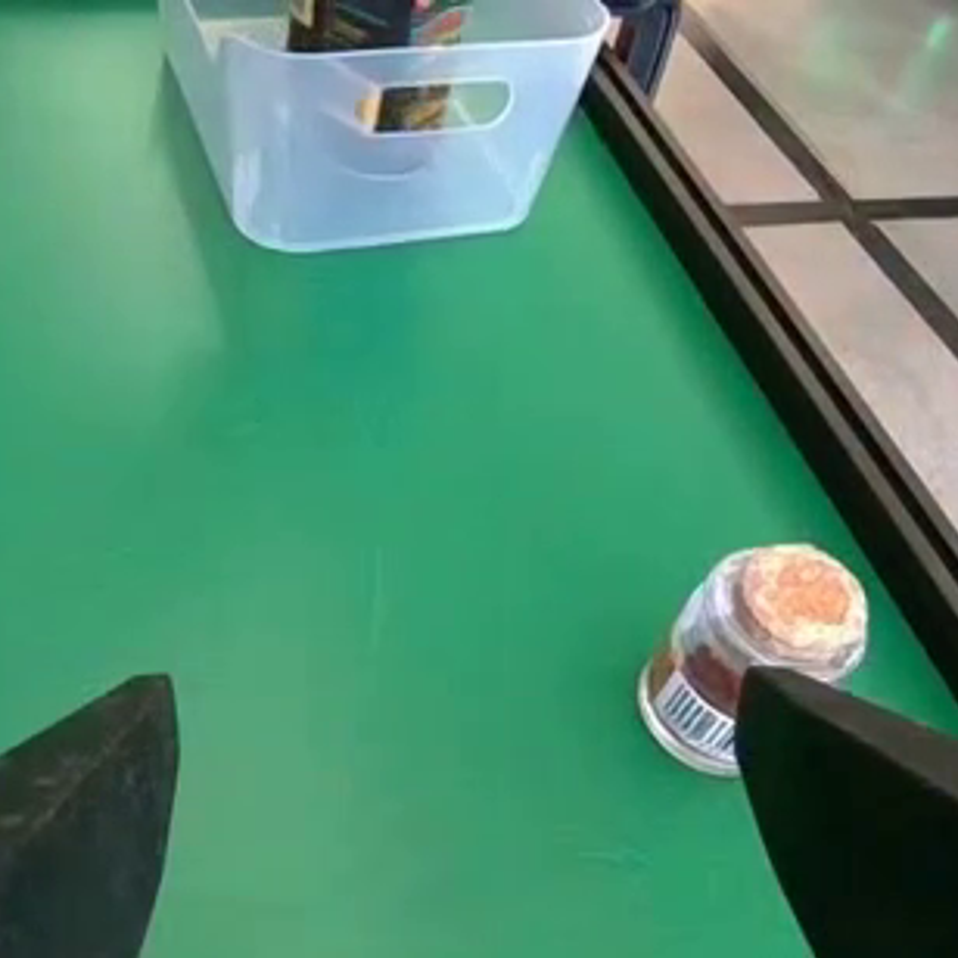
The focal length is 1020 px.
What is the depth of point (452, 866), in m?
0.248
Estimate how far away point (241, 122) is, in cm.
34.6
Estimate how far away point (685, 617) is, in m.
0.257
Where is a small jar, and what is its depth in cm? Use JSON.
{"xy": [772, 611], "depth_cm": 23.2}
